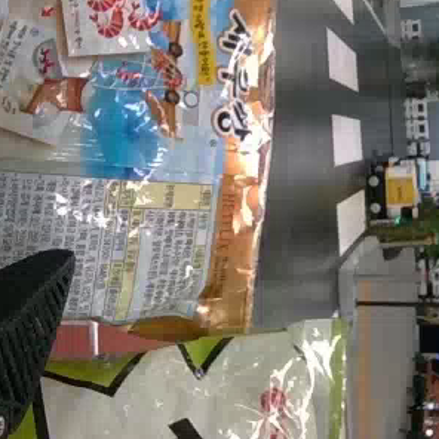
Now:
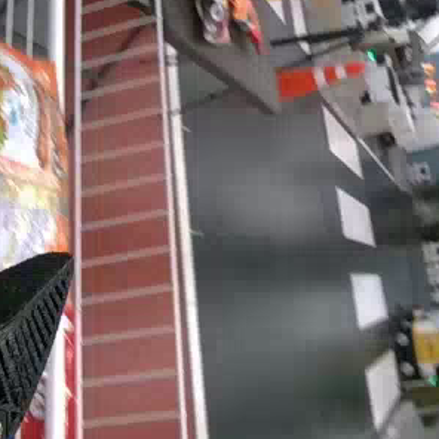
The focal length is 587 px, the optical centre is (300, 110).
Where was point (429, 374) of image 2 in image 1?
[395, 214]
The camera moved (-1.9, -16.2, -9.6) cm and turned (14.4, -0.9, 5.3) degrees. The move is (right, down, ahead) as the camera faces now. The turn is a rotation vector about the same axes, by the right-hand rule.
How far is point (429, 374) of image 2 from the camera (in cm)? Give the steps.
Match in image 1: (395, 214)
Lens distortion: small
With the camera's turn undone = (395, 214) rotated by (-14.4, 0.9, -5.3) degrees = (430, 366)
Disparity in y = 366 - 374 = -8 px, too small to triangulate
Estimated depth ≈ 761.8 cm
